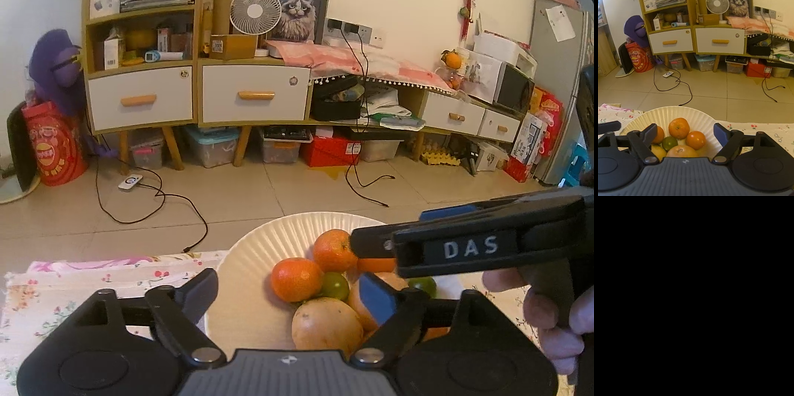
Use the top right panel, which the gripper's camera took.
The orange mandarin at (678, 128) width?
37 mm
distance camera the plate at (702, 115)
217 mm
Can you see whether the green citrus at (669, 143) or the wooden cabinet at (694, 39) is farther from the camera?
the wooden cabinet
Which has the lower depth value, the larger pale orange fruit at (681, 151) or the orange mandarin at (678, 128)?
the larger pale orange fruit
